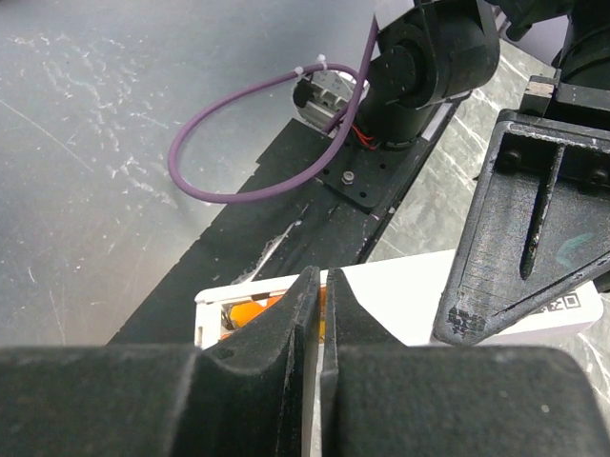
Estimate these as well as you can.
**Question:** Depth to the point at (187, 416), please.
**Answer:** 34 millimeters.

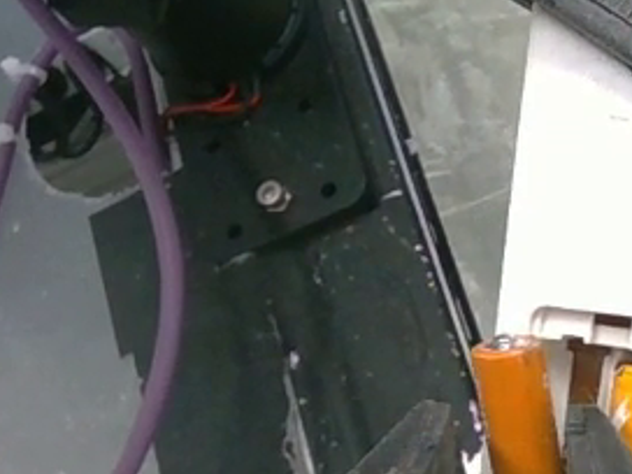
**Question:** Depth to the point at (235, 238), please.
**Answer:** 402 millimeters.

